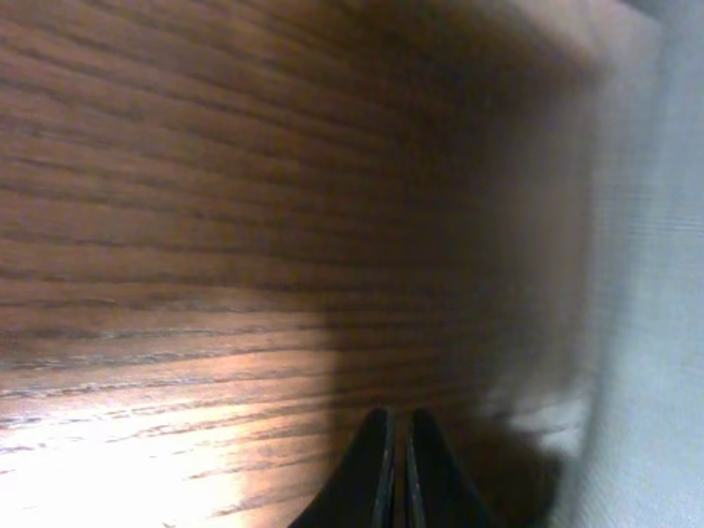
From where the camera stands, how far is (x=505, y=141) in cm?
16.4

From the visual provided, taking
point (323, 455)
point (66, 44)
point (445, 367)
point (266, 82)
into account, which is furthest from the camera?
point (445, 367)

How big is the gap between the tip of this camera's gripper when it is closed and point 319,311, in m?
0.045

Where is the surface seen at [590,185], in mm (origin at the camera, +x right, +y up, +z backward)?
(105, 35, -201)

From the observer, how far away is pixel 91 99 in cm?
9.3

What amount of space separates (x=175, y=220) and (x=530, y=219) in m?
0.131

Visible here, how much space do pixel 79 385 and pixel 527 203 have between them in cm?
15.2

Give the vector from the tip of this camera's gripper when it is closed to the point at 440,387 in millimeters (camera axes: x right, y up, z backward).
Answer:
(23, -10, -71)

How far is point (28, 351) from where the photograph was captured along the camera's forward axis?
95mm

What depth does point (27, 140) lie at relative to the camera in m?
0.089

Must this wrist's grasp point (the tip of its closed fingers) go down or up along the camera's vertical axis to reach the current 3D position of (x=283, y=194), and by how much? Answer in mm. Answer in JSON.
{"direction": "up", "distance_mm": 51}

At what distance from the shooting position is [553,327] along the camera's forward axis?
20.3 cm

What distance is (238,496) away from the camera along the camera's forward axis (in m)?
0.126

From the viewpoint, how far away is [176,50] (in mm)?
100

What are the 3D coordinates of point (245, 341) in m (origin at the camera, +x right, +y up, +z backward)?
(-0.026, -0.019, -0.120)

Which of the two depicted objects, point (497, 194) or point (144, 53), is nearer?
point (144, 53)

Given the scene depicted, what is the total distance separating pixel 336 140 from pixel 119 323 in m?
0.066

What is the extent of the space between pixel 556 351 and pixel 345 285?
125 mm

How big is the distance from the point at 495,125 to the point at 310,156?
74 millimetres

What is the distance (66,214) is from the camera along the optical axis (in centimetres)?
9.4

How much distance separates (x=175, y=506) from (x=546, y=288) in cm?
15.5

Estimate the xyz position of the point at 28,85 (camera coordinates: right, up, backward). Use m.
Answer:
(-0.056, 0.031, -0.088)

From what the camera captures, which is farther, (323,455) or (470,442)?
(470,442)

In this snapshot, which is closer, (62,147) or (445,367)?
(62,147)

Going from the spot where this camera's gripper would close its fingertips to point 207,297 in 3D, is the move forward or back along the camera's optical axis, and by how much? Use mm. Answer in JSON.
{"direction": "forward", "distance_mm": 18}

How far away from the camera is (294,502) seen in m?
0.137

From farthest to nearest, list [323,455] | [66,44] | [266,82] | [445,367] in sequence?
[445,367] > [323,455] > [266,82] > [66,44]
